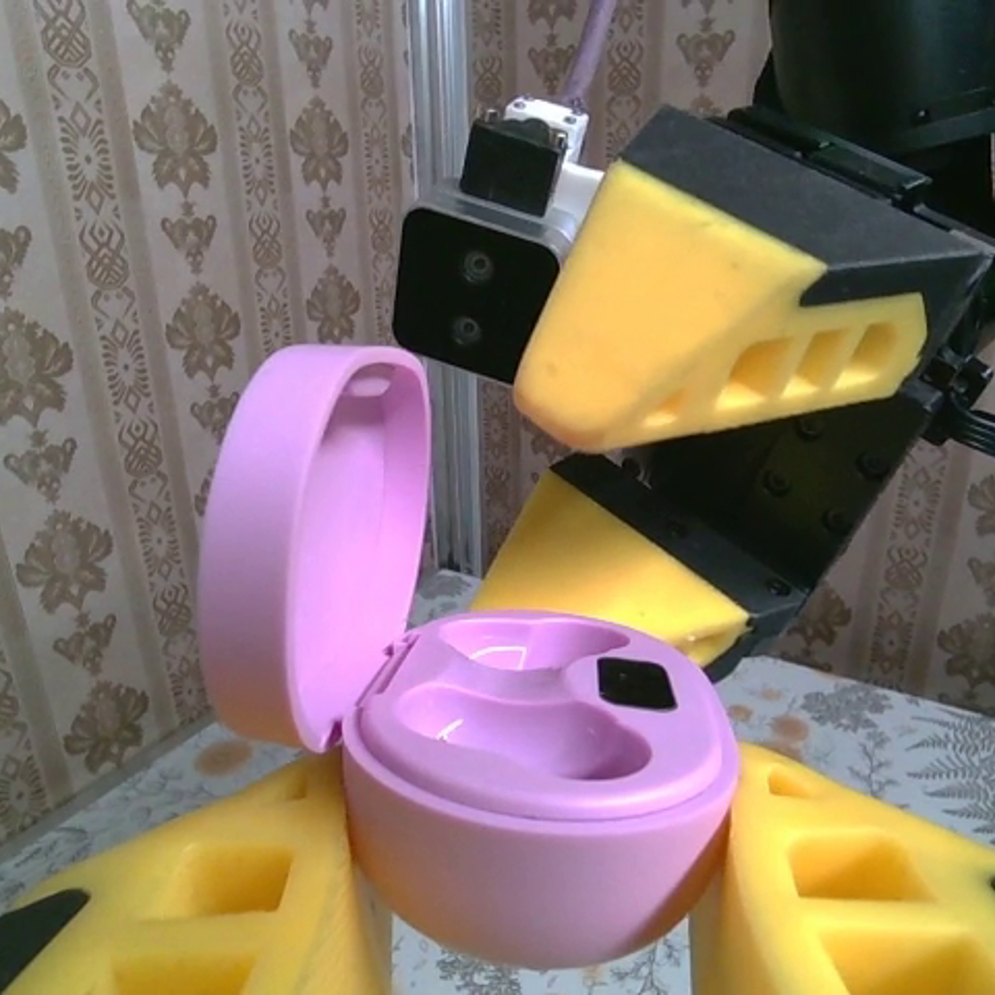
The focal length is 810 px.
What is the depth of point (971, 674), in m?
0.696
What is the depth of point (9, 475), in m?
0.513
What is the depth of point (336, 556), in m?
0.099
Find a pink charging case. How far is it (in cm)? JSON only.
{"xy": [517, 724], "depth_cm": 8.3}
